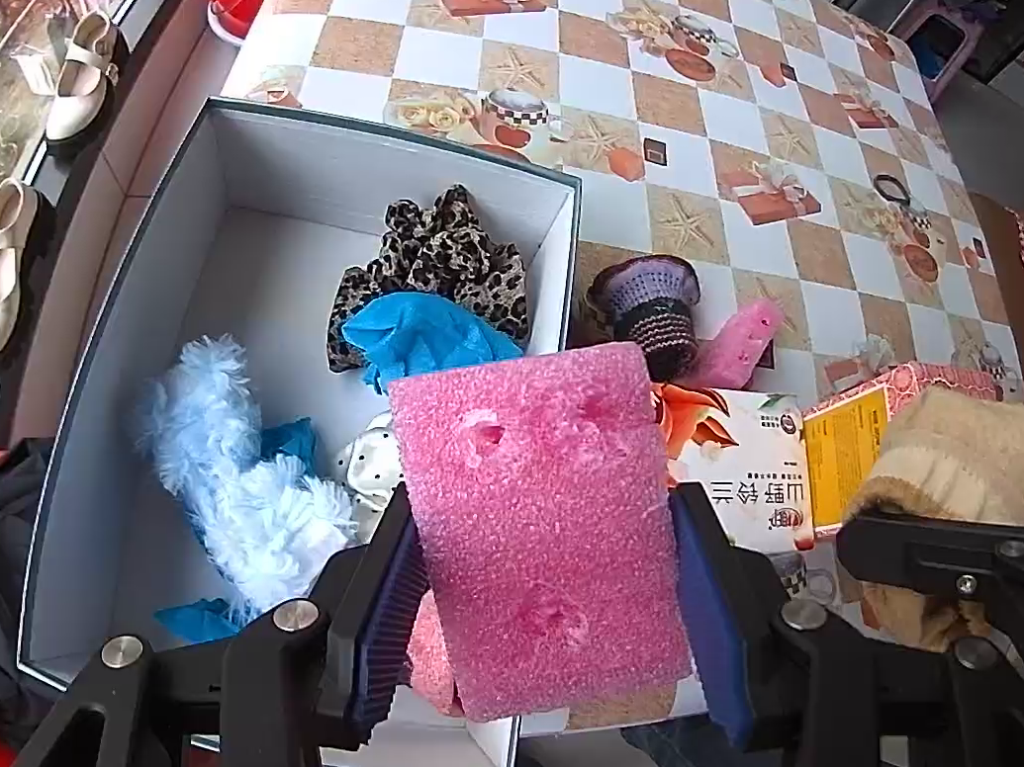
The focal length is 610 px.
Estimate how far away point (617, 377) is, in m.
0.110
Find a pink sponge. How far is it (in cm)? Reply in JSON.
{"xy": [532, 464], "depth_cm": 10.4}
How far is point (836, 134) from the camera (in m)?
0.550
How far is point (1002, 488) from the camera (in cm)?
12.0
